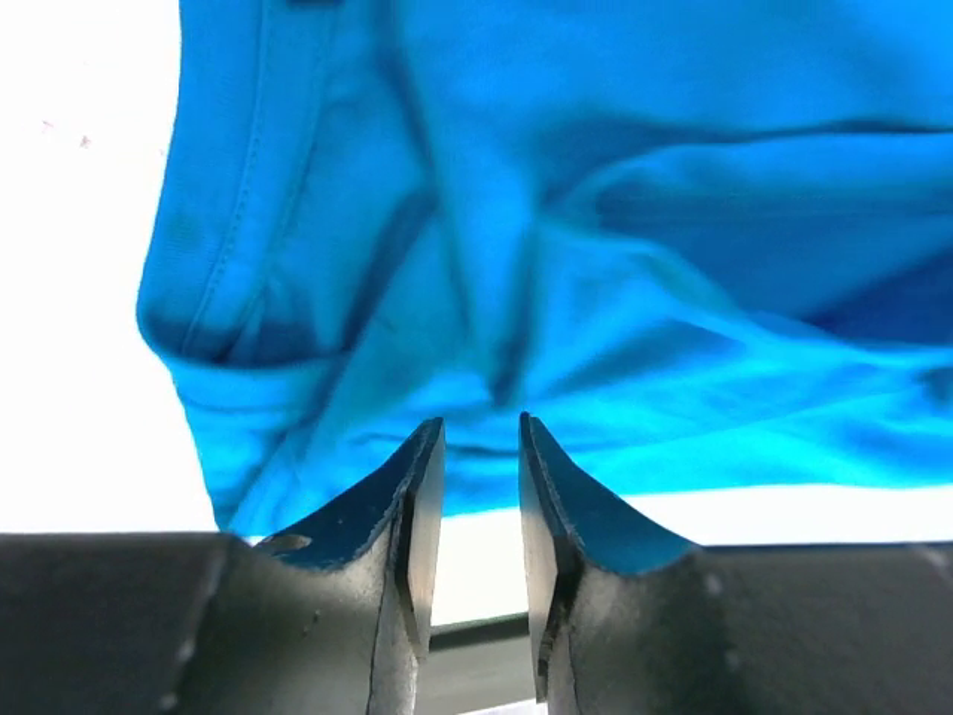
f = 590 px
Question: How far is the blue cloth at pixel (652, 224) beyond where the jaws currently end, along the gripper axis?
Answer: It's 0.033 metres.

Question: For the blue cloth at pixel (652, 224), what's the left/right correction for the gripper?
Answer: Maybe 0.042 metres right.

